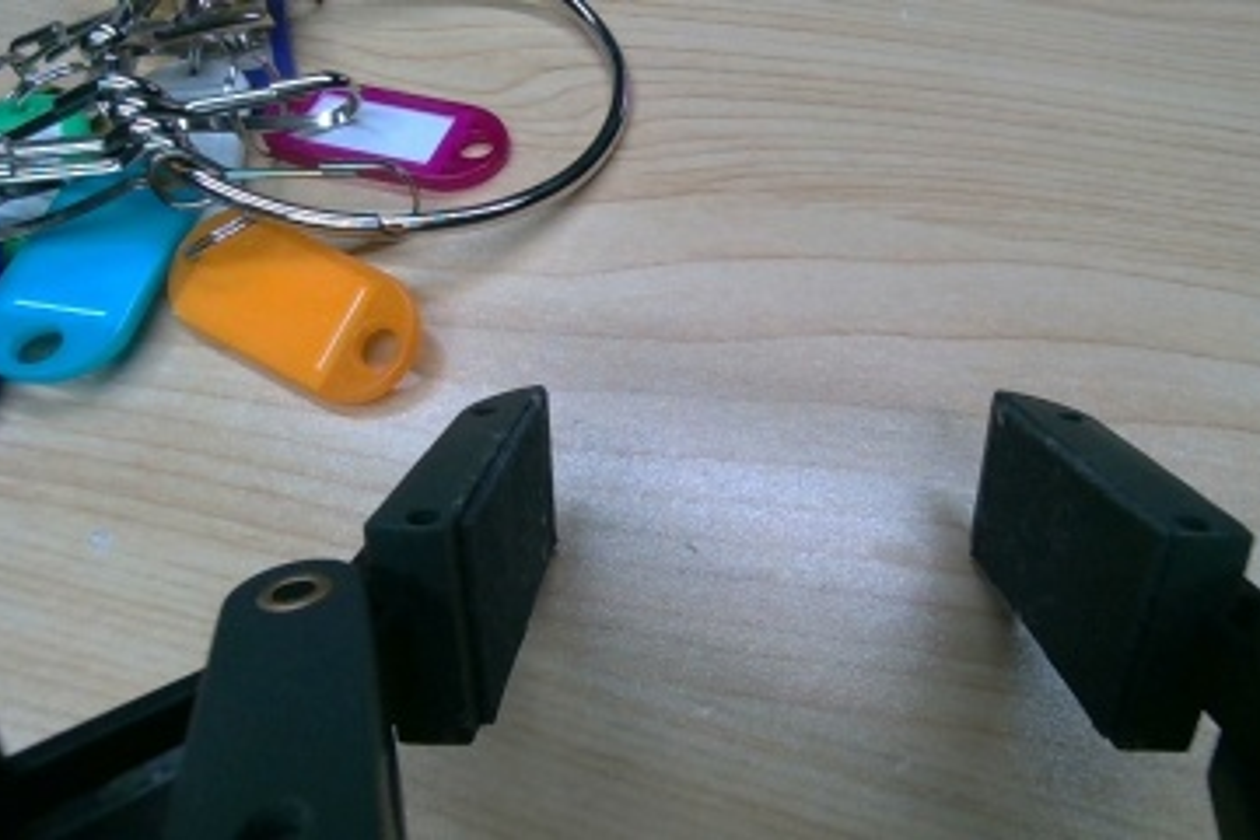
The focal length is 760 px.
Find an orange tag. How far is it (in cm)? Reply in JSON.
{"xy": [299, 316], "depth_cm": 11.8}
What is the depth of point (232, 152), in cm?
13.3
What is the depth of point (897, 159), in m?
0.14
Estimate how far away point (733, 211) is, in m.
0.14
